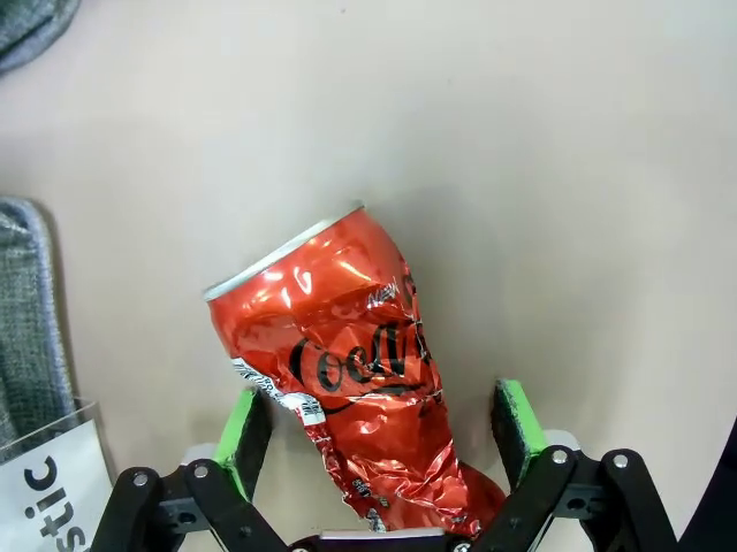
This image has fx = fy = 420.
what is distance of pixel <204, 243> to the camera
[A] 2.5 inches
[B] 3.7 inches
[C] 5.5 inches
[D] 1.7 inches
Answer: C
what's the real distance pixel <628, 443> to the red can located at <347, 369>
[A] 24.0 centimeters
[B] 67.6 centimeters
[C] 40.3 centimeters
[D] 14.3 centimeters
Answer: D
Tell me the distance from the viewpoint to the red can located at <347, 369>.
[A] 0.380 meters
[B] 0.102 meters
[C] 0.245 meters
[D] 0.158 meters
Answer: B
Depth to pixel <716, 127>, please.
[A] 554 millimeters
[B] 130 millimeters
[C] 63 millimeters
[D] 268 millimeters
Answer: B
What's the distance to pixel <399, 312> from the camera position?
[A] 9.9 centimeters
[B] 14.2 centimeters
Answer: A
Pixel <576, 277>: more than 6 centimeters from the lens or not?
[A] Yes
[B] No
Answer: A
